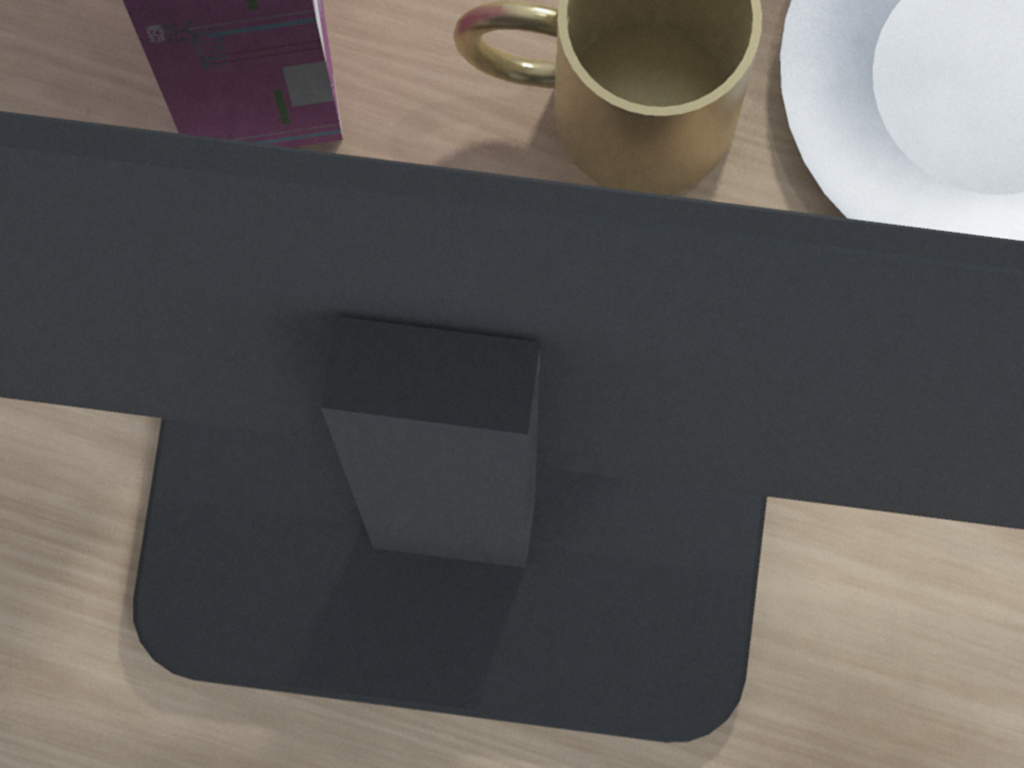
### Could you estimate how far the spot at (813, 9) is from the camera in cm? Round it.
104

### Check whether the mug at (635, 70) lies at a greater depth than the monitor at (455, 410).
yes

### Please tell me the depth of the spot at (923, 155) as seen from the camera. I need it in cm. Round it.
104

### Give me the range from the camera to the spot at (446, 592). I need it in cm. Round it.
101

### How far off is the spot at (109, 709) from the mug at (635, 70) in cm? Round it.
30

### How far back from the lens is the spot at (490, 56) in cm? Round it.
101

### In the actual world, the monitor at (455, 410) is how far from the spot at (435, 669) in cm? Round it.
27

